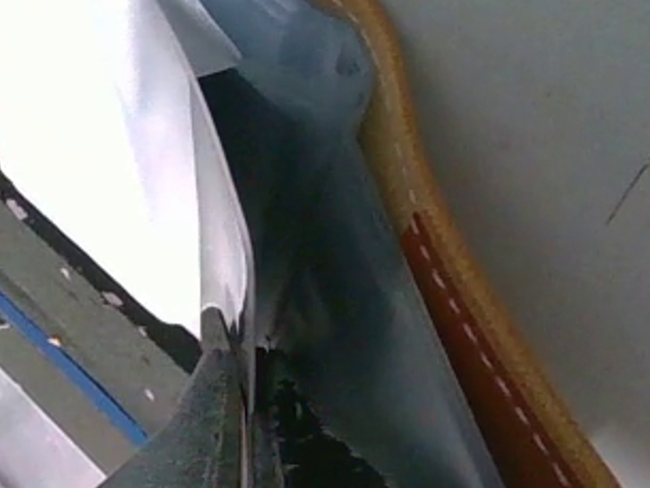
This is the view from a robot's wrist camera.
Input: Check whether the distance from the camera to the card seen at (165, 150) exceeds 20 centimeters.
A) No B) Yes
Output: A) No
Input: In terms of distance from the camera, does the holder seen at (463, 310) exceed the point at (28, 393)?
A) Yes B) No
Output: B) No
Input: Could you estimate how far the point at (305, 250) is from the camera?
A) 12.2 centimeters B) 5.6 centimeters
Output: A) 12.2 centimeters
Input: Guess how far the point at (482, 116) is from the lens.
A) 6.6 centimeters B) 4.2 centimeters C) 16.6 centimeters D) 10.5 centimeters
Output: D) 10.5 centimeters
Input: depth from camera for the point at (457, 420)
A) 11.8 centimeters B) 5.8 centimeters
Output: A) 11.8 centimeters
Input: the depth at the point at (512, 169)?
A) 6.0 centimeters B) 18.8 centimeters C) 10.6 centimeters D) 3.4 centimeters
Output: C) 10.6 centimeters
